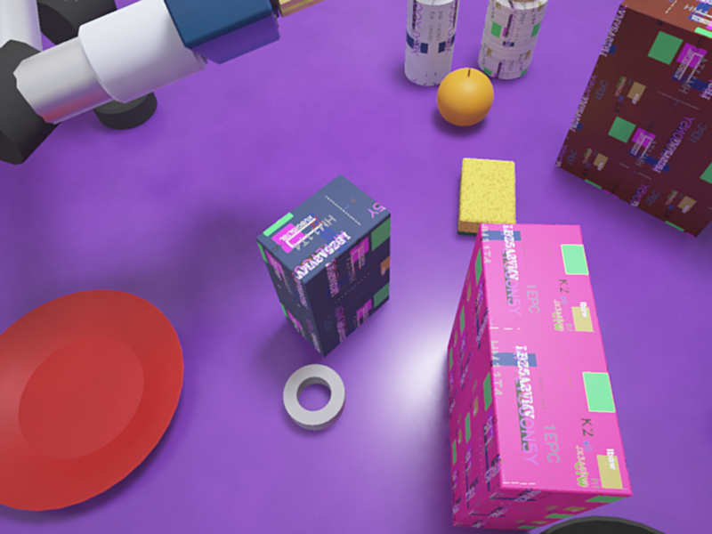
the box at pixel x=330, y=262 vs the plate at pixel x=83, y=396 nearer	The box.
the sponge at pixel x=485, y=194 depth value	0.568 meters.
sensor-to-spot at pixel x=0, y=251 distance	0.596 meters.
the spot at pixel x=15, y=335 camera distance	0.519 meters.
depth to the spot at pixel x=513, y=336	0.292 meters.
